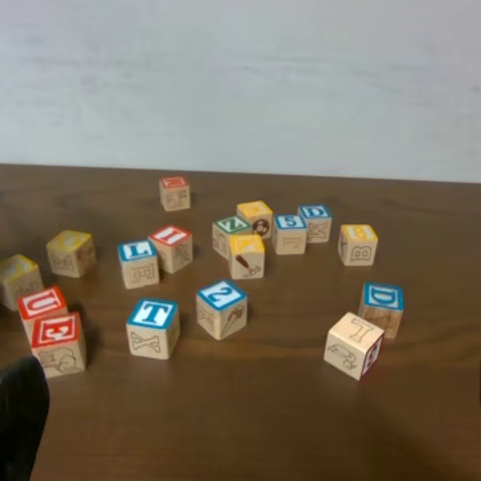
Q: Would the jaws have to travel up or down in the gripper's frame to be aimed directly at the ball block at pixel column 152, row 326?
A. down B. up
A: A
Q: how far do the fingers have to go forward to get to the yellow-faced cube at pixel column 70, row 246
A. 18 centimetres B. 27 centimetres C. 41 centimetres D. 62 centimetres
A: B
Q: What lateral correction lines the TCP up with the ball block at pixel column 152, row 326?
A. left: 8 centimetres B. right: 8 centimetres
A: A
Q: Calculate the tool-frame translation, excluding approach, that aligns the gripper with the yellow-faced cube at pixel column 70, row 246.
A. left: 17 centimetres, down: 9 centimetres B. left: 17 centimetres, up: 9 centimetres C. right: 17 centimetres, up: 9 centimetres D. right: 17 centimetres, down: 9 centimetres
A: A
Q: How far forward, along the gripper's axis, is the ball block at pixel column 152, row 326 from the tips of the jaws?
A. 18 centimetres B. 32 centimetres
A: A
